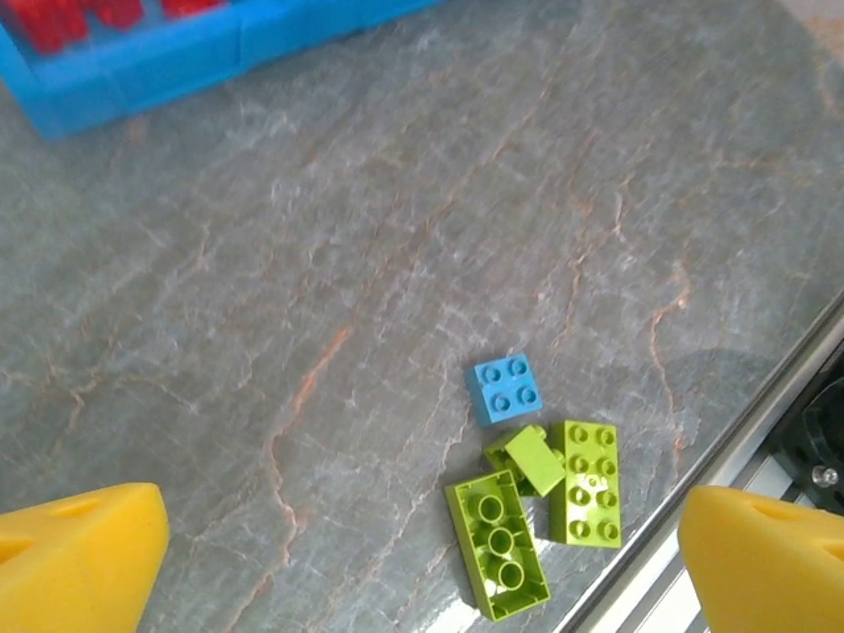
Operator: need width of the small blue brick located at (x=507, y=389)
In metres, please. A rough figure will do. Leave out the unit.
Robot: 0.04
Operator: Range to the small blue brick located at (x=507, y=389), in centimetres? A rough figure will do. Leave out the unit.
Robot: 28
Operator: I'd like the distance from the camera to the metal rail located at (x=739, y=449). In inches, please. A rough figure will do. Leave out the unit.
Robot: 13
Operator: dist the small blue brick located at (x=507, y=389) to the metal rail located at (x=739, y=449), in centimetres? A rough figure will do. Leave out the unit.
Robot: 17
